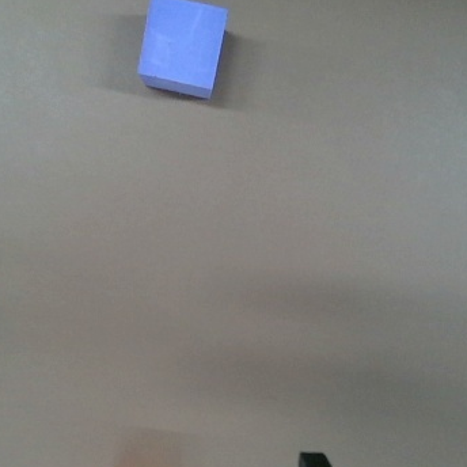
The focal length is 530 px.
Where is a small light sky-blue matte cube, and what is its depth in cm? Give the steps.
Position in the image: (183, 34)
Edge pixels: (144, 38), (218, 53)
Apparent span = √((218 − 144)² + (53 − 38)²) = 76 px
Physical span ≈ 5.9 cm
Distance from the camera = focal length × physical span / apparent span = 530 × 5.9 / 76 = 41.1 cm
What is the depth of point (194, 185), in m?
0.48
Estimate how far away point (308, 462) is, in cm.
14.0
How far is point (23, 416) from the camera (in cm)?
52.8
